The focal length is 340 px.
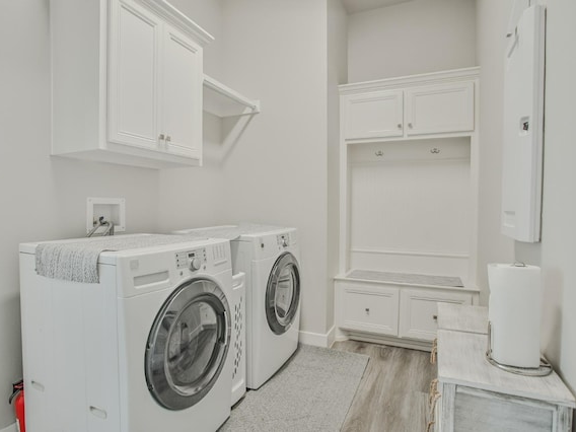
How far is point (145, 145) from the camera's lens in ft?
6.09

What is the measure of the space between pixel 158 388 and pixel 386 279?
7.08 ft

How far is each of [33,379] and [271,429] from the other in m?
1.19

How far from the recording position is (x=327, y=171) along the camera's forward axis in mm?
2890

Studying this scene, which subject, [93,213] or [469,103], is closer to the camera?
[93,213]

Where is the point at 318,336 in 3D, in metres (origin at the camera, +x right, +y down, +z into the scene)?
(0.26, 1.03, 2.94)

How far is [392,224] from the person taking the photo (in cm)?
330

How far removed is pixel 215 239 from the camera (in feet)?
5.84

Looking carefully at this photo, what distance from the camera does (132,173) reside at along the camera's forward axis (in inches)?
90.0

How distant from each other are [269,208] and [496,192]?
1754mm

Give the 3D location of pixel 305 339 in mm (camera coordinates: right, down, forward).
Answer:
(152, 1078, 2993)

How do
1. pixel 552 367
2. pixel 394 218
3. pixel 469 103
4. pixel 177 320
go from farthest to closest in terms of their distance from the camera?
pixel 394 218 > pixel 469 103 > pixel 177 320 > pixel 552 367

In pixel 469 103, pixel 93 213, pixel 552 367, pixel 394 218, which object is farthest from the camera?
pixel 394 218

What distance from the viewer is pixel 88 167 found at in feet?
6.55

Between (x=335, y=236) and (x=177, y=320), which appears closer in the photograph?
(x=177, y=320)

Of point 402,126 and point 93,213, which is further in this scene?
point 402,126

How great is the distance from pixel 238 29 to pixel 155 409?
3142 mm

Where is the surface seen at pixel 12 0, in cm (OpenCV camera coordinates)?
(-134, -105, 163)

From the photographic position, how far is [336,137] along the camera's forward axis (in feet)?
10.2

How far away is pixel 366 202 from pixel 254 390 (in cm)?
199

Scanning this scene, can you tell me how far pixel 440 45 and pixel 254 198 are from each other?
2.22m

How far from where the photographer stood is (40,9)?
1.74m

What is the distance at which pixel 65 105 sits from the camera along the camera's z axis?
175 cm
